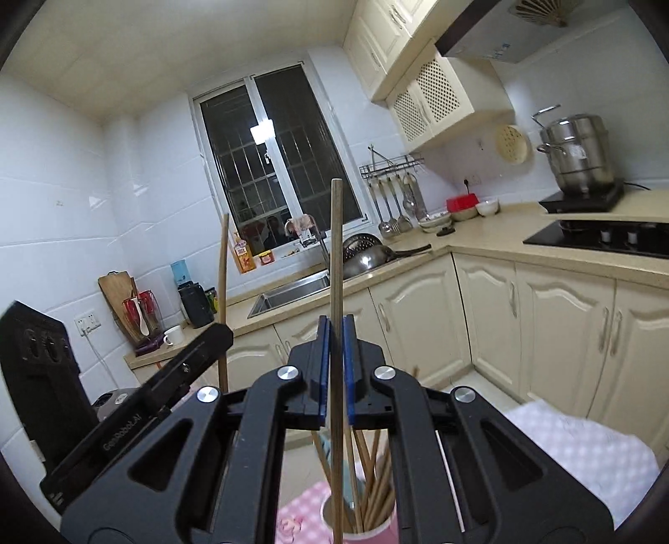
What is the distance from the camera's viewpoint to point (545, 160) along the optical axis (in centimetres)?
88.6

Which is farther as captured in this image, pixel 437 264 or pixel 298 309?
pixel 437 264

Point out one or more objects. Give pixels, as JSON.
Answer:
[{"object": "pink checked tablecloth", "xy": [301, 514]}, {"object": "dark window", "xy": [275, 159]}]

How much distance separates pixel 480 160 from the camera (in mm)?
1362

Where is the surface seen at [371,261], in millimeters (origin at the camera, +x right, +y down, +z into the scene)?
(163, 15, 1224)

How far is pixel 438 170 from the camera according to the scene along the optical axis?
1.676 meters

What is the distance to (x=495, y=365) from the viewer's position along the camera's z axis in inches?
39.68

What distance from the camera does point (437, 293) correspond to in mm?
1138

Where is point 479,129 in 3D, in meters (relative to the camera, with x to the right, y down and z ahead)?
(0.850, -0.766, 1.233)

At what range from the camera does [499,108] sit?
2.959ft

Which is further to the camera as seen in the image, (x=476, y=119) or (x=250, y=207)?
(x=250, y=207)

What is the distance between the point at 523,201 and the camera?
45.22 inches

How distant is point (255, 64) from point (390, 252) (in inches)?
66.30

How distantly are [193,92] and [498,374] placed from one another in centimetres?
260.6

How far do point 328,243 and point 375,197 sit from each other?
434 millimetres

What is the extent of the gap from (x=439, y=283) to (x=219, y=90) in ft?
6.391

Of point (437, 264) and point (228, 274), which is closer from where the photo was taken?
point (437, 264)

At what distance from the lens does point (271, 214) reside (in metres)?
1.648
